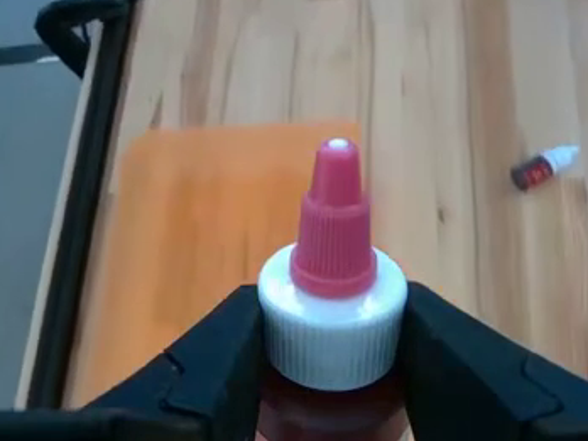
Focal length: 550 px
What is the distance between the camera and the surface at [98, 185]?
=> 0.494 metres
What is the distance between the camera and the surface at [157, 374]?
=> 0.068 metres
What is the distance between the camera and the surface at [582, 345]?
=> 0.366 metres
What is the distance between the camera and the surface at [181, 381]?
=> 0.067 metres
